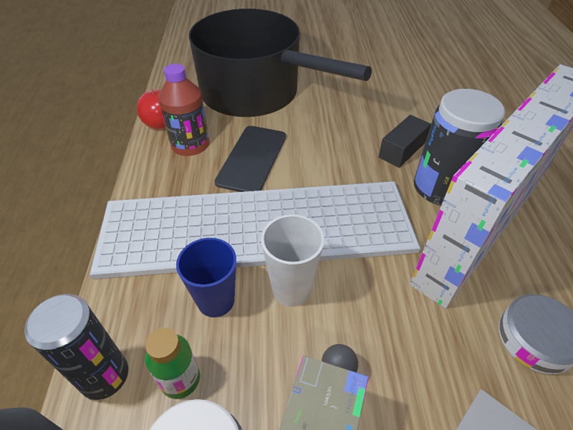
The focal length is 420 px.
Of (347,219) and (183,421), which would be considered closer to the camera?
(183,421)

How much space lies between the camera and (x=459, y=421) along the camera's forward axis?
1.431 feet

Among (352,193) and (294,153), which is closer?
(352,193)

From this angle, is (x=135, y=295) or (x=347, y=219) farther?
(x=347, y=219)

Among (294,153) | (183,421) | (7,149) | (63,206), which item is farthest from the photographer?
(7,149)

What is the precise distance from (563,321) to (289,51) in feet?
1.812

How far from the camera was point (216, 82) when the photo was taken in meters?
0.743

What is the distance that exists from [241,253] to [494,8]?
100.3cm

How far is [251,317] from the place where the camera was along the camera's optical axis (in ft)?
1.687

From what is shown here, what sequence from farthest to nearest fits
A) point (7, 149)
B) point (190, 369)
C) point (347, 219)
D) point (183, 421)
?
1. point (7, 149)
2. point (347, 219)
3. point (190, 369)
4. point (183, 421)

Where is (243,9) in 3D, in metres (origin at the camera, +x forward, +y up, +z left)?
(0.828, 0.402, 0.085)

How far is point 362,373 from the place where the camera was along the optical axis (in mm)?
469

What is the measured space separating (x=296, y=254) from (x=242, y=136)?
29.4 cm

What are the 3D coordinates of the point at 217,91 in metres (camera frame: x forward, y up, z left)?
(0.757, 0.221, 0.124)

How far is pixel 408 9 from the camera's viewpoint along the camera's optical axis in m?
1.096

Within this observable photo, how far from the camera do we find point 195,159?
70.6 cm

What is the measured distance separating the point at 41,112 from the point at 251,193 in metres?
1.837

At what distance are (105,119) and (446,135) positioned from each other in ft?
5.941

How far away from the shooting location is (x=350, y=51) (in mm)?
950

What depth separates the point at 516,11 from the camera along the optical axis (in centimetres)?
108.8

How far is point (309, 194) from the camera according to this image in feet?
2.062

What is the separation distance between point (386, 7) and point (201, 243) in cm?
91.7

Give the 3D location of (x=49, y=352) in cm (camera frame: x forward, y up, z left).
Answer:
(35.6, -11.5, 19.9)
